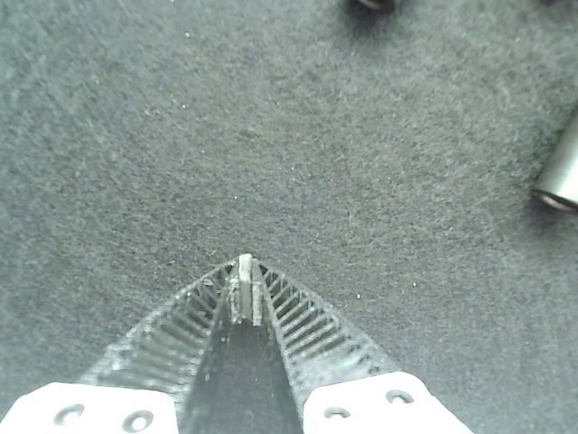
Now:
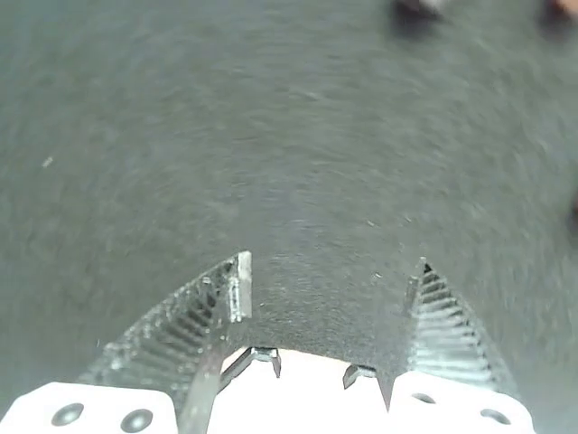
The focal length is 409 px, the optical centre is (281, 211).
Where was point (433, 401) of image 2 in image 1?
on the gripper
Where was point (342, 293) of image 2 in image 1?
hidden
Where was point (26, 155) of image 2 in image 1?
out of view
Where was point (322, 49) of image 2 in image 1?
[263, 62]
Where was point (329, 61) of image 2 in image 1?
[273, 77]
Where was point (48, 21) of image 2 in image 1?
out of view
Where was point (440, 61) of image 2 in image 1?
[412, 62]
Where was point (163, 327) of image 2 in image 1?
on the gripper
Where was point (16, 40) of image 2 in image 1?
out of view
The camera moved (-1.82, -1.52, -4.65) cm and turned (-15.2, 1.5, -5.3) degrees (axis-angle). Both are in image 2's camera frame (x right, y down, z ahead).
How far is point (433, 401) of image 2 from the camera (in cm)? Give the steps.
Same point in image 1: it moves with the camera, so can't triangulate
Estimated depth ≈ 8.2 cm
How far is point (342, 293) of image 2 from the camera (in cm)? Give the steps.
Same point in image 1: hidden, so can't triangulate
Estimated depth ≈ 18.9 cm
